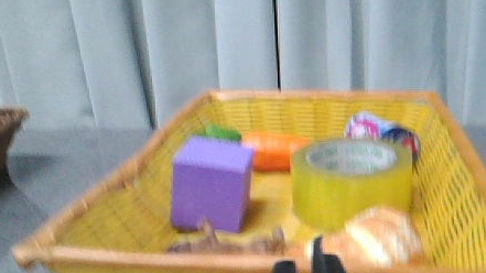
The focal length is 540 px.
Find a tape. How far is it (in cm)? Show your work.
Pixel: (342, 175)
Opposite edges: (292, 184), (411, 184)
Size in the image = 411 − 292 = 119 px
True size ≈ 10.3 cm
Distance from the camera = focal length × true size ÷ size in the image = 540 × 10.3 ÷ 119 = 46.7 cm
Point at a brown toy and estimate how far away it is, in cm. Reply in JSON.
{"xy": [207, 246], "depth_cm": 37.5}
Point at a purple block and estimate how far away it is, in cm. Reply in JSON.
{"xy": [212, 168], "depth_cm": 44.3}
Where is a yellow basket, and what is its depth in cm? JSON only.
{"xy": [107, 241], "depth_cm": 38.3}
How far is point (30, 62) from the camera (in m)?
0.80
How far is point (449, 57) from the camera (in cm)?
76.1
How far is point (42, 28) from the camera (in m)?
0.78
